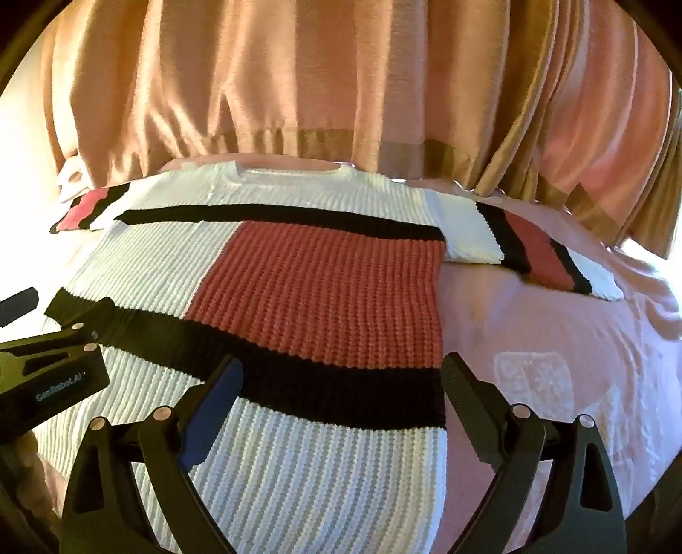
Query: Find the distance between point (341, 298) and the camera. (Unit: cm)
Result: 23.3
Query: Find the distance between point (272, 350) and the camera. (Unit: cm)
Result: 19.0
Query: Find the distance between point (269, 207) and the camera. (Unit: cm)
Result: 35.1
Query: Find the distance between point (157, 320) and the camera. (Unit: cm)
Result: 19.3
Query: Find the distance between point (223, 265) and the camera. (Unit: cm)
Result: 25.1
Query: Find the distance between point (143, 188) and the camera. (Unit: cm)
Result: 39.9
